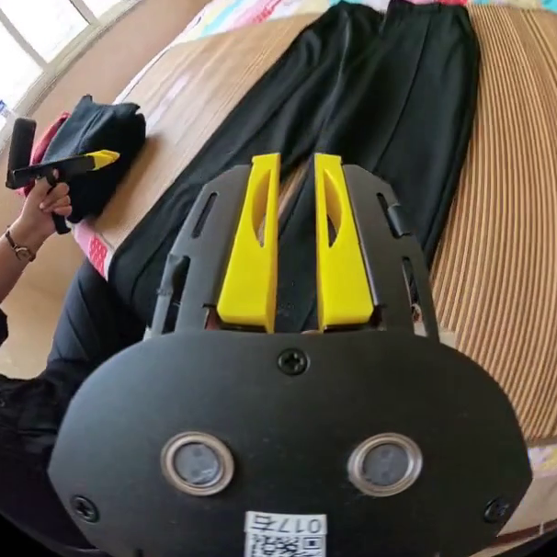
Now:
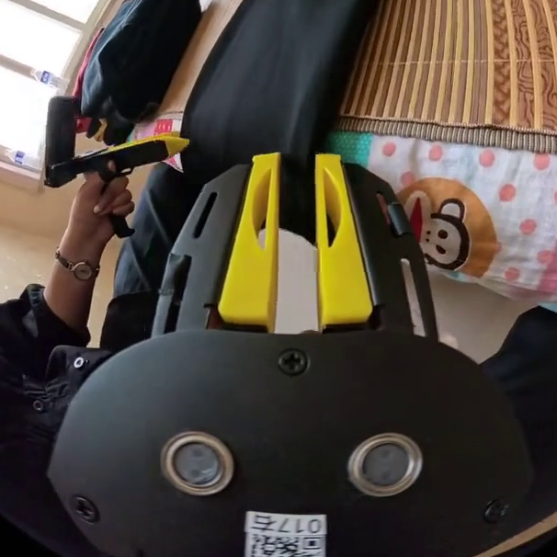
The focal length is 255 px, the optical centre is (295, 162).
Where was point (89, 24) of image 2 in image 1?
[51, 66]
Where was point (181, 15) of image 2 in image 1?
[127, 145]
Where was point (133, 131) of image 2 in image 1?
[71, 222]
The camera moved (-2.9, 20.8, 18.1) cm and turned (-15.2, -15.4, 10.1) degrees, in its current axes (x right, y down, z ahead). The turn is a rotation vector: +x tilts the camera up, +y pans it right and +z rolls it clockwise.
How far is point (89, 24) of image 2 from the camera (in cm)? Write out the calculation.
Match in image 1: (51, 66)
Lens distortion: too large to triangulate
Depth ≈ 123.0 cm
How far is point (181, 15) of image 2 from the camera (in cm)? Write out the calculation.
Match in image 1: (127, 145)
Lens distortion: too large to triangulate
Depth ≈ 54.4 cm
